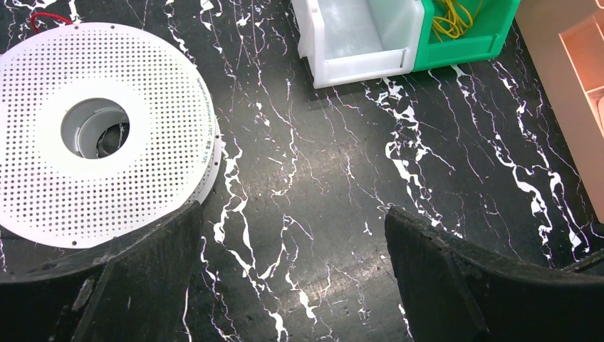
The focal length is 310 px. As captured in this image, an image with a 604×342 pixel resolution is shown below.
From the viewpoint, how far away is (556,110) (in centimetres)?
40.6

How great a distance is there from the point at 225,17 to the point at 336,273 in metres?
0.323

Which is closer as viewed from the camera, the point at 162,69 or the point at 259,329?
the point at 162,69

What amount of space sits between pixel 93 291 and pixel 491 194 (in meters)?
0.416

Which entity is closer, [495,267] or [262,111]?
[495,267]

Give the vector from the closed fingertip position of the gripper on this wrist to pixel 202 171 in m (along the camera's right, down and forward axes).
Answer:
(-0.078, -0.020, 0.113)

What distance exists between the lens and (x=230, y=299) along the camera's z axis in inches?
12.13

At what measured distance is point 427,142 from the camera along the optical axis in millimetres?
374

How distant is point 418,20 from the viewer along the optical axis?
12.59 inches

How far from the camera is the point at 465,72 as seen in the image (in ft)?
1.321

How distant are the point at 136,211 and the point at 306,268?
6.86 inches

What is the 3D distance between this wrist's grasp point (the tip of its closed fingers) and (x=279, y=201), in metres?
0.186

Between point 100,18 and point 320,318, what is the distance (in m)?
0.409

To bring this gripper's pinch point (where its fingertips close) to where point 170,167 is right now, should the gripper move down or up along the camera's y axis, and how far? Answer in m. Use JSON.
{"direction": "up", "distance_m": 0.023}

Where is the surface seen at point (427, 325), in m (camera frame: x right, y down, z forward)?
(0.043, 0.050, 0.101)

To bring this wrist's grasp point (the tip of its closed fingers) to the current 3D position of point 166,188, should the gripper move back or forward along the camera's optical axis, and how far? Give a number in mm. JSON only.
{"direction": "forward", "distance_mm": 106}

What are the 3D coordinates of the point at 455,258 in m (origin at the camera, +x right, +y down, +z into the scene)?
(0.043, 0.023, 0.084)

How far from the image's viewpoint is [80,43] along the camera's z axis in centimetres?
26.9

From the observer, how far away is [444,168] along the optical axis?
0.371 metres

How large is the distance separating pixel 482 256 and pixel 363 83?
323 mm

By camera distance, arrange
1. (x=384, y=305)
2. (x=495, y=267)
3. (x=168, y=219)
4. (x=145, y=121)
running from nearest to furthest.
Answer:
1. (x=495, y=267)
2. (x=168, y=219)
3. (x=145, y=121)
4. (x=384, y=305)

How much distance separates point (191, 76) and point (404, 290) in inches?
9.74

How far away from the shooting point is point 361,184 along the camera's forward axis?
0.352 m

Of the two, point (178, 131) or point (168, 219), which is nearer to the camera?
point (168, 219)

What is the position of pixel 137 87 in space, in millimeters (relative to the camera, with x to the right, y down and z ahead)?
(-140, -76, 270)

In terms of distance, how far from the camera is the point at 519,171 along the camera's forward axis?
1.263ft

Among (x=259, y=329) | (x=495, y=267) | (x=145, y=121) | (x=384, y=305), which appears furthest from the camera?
(x=384, y=305)
